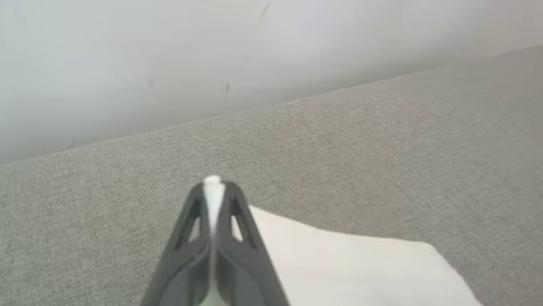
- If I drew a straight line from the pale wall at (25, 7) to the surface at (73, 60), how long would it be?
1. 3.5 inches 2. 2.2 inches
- 2
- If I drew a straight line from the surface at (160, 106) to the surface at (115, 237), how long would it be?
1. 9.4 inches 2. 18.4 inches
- 1
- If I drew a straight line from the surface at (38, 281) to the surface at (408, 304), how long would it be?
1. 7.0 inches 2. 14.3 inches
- 1
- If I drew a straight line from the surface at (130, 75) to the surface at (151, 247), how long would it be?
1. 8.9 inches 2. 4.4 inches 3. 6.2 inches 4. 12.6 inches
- 1
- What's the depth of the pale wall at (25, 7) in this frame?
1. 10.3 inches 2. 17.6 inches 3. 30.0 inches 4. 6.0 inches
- 1
